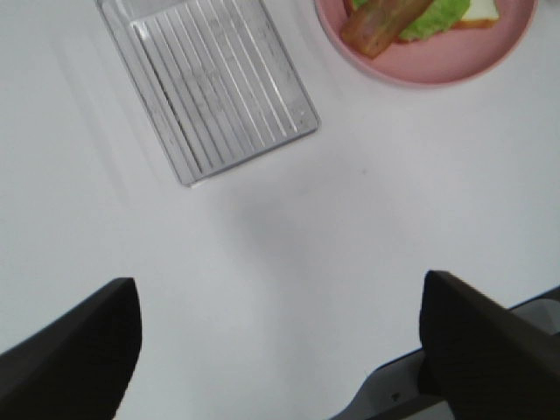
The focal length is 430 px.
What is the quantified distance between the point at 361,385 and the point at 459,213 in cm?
18.3

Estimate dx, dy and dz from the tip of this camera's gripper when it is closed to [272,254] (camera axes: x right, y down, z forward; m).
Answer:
(-0.005, 0.028, 0.284)

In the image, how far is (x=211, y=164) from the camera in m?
0.411

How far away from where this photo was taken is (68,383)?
0.268ft

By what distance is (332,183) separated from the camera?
41.2 centimetres

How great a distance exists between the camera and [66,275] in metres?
0.400

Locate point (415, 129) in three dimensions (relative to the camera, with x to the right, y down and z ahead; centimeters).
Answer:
(13.2, -6.0, 41.8)

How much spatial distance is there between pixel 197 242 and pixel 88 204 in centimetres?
10.7

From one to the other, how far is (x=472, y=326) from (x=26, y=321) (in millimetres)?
415

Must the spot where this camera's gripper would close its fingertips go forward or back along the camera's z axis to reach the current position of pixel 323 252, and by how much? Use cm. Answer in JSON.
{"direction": "forward", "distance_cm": 28.5}

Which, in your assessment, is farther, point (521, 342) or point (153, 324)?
point (153, 324)

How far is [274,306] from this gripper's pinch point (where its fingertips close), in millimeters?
290

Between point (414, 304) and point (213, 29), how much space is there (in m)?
0.325

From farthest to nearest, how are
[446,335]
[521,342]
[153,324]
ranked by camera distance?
[153,324]
[446,335]
[521,342]

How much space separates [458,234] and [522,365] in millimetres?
356

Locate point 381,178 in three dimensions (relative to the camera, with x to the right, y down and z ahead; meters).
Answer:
(0.098, -0.012, 0.413)

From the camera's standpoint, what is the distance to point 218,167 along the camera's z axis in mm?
408

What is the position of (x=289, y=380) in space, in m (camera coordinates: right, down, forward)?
(0.010, 0.172, 0.395)

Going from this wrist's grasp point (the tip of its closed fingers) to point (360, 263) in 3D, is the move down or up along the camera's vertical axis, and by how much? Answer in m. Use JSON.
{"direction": "down", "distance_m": 0.037}

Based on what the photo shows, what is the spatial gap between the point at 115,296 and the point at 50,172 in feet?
1.160

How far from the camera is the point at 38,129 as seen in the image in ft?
1.350

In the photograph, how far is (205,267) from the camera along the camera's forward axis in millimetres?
403

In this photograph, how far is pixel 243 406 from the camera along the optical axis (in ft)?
1.288

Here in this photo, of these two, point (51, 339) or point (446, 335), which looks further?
point (446, 335)

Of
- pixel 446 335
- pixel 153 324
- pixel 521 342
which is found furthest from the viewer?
pixel 153 324

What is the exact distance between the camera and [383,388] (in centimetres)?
39.4

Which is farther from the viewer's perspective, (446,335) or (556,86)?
(556,86)
